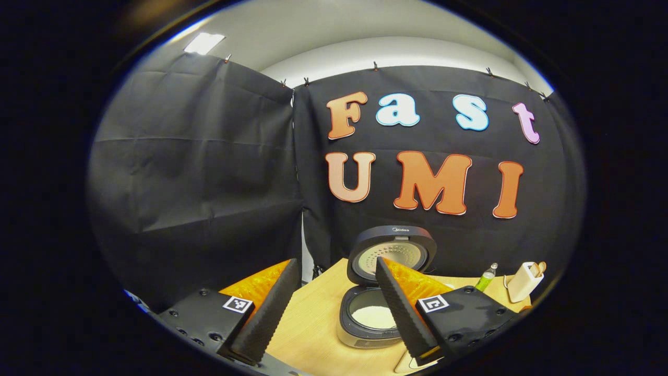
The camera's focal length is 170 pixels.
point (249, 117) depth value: 79 cm
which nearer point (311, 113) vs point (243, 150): point (243, 150)
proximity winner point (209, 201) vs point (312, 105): point (209, 201)
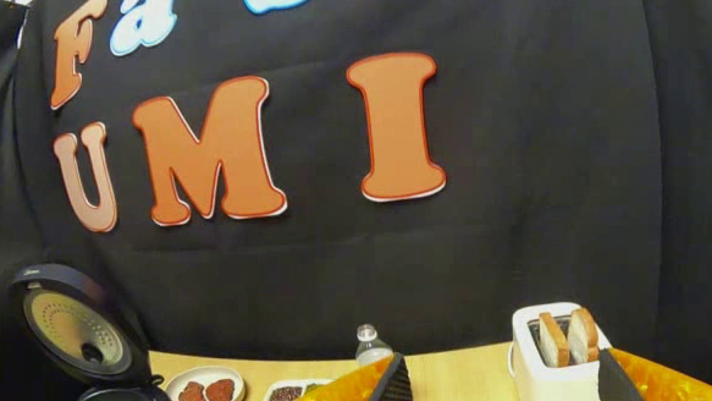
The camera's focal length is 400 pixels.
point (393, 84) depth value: 71 cm
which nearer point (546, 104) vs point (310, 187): point (546, 104)
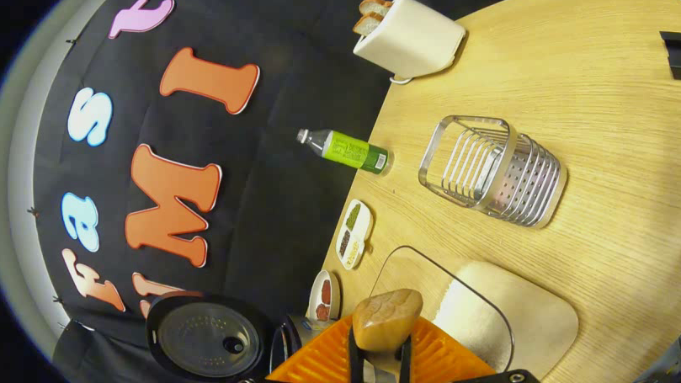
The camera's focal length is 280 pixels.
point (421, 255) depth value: 40 cm
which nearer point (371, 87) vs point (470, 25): point (470, 25)
